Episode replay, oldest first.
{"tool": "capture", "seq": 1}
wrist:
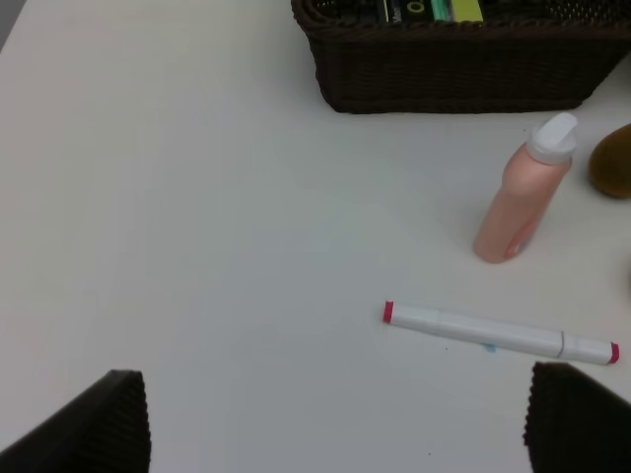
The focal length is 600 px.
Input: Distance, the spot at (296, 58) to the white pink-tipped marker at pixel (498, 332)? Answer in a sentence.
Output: From the spot at (296, 58) to the white pink-tipped marker at pixel (498, 332) it is 350 millimetres.
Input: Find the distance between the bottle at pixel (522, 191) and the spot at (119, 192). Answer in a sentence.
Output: The segment joining the bottle at pixel (522, 191) and the spot at (119, 192) has a length of 316 millimetres.
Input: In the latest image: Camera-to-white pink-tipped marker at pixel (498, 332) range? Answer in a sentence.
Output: The white pink-tipped marker at pixel (498, 332) has a depth from the camera of 416 millimetres.
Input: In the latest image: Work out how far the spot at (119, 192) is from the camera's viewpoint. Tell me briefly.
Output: The spot at (119, 192) sits 498 millimetres from the camera.
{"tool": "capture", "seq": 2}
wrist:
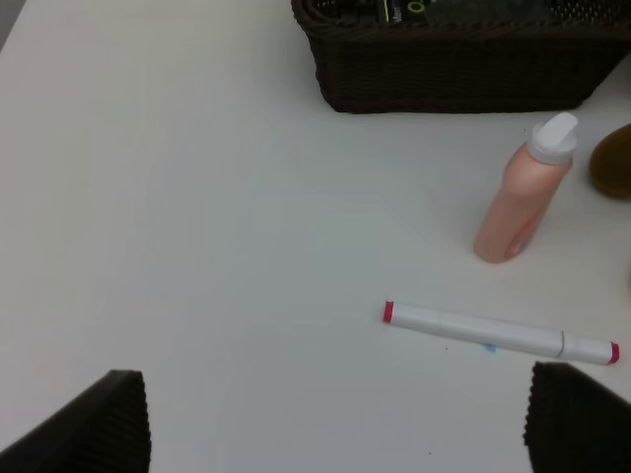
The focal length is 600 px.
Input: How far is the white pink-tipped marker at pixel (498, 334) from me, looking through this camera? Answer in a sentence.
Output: The image puts the white pink-tipped marker at pixel (498, 334) at a depth of 416 millimetres.
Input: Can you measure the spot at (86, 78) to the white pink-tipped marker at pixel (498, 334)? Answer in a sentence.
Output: The estimated distance from the white pink-tipped marker at pixel (498, 334) to the spot at (86, 78) is 452 millimetres.
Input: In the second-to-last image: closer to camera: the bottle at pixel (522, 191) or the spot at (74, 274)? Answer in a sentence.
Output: Of the two, the bottle at pixel (522, 191) and the spot at (74, 274), the one nearest the camera is the bottle at pixel (522, 191).
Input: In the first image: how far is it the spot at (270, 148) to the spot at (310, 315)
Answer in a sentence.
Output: The distance from the spot at (270, 148) to the spot at (310, 315) is 177 millimetres.
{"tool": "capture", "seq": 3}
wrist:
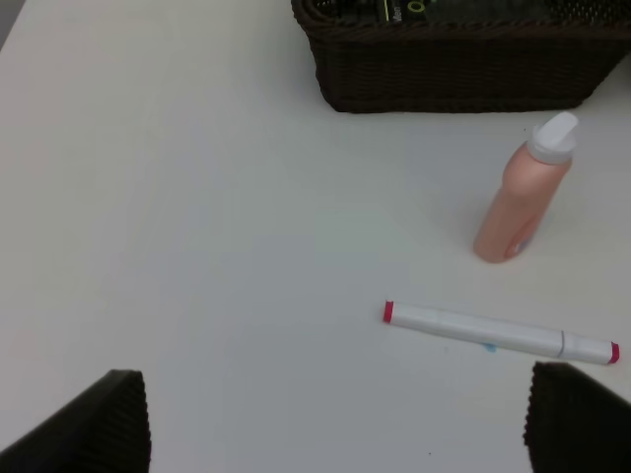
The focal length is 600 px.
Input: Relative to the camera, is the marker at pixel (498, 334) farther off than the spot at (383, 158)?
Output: No
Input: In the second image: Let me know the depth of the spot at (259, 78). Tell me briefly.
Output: The spot at (259, 78) sits 596 millimetres from the camera.
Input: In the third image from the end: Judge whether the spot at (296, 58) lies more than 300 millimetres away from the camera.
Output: Yes
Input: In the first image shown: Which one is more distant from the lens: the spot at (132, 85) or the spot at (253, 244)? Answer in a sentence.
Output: Out of the spot at (132, 85) and the spot at (253, 244), the one further from the camera is the spot at (132, 85).
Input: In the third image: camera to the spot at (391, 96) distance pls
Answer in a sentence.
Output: The estimated depth of the spot at (391, 96) from the camera is 508 millimetres.
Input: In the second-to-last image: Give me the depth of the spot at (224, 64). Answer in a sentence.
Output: The camera sees the spot at (224, 64) at a depth of 608 millimetres.
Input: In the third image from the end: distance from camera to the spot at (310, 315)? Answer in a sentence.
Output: The camera sees the spot at (310, 315) at a depth of 428 millimetres.
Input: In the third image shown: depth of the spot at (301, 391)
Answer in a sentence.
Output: The distance from the camera to the spot at (301, 391) is 385 millimetres.
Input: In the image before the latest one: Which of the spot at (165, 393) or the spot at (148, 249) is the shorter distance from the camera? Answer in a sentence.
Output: When the spot at (165, 393) and the spot at (148, 249) are compared by distance to the camera, the closer is the spot at (165, 393).
